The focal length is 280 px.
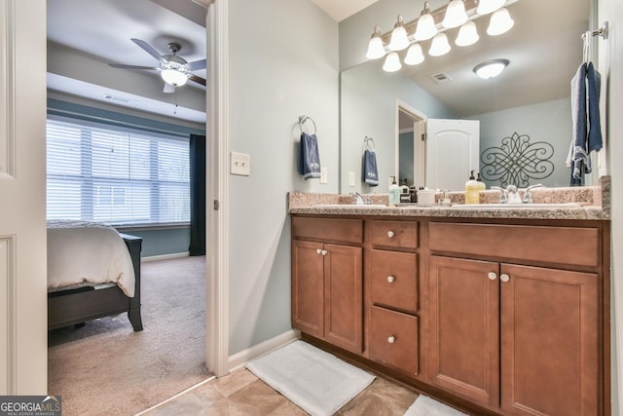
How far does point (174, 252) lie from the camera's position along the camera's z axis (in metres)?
4.81

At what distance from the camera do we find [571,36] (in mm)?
1364

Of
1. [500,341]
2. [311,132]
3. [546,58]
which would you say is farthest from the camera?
[311,132]

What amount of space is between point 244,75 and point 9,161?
3.56 feet

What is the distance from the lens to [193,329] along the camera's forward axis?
203 cm

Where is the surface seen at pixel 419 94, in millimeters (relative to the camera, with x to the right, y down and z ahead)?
(723, -759, 1904)

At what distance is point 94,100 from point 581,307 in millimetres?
5198

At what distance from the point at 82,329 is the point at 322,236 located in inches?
73.8

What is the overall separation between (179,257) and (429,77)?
455 centimetres

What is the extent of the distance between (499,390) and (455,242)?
561mm

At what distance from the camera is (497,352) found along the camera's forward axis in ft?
3.47

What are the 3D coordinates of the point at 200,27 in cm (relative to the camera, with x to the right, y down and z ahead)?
(-108, -175, 276)

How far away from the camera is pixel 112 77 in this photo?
3518 mm

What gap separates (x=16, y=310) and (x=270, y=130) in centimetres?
133

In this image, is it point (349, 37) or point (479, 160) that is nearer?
point (479, 160)

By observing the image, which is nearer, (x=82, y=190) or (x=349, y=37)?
(x=349, y=37)

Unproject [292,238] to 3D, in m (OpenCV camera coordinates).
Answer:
(-0.12, 0.20, 1.85)

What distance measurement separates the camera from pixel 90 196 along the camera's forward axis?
394 cm

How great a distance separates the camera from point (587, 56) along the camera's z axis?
1165mm

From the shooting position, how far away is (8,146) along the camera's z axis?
34.1 inches

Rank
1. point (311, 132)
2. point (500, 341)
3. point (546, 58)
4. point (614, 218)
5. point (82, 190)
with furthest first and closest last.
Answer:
point (82, 190)
point (311, 132)
point (546, 58)
point (500, 341)
point (614, 218)

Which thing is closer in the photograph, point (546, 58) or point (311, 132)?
point (546, 58)

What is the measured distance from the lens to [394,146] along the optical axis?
6.68 ft
